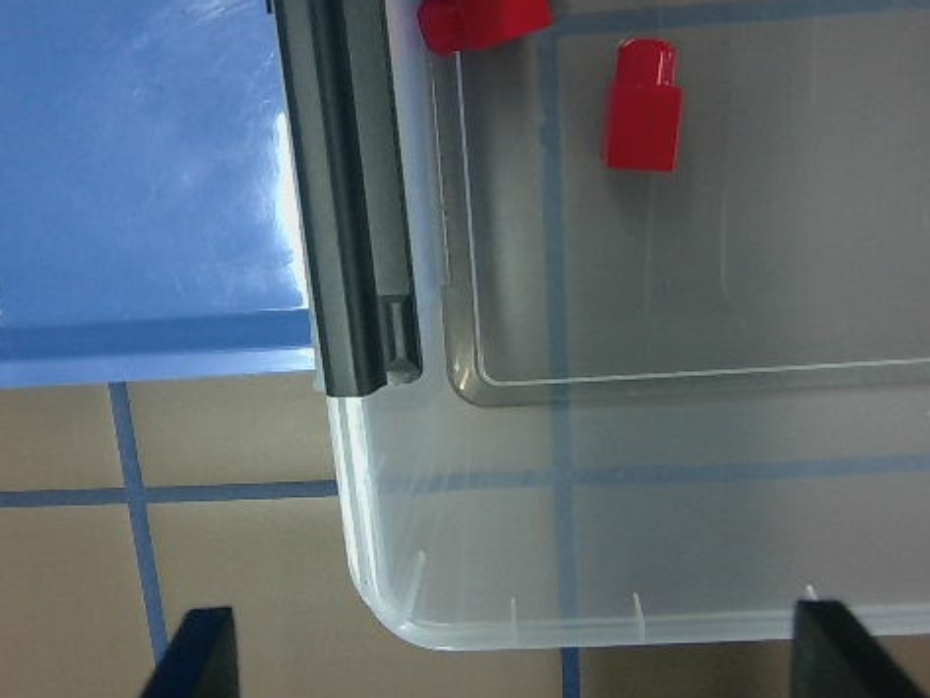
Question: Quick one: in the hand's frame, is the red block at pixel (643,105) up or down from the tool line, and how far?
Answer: Up 11.4 cm.

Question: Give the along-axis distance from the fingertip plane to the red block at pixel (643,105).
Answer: Roughly 25.7 cm.

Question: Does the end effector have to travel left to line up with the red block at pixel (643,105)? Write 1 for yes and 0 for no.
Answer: 0

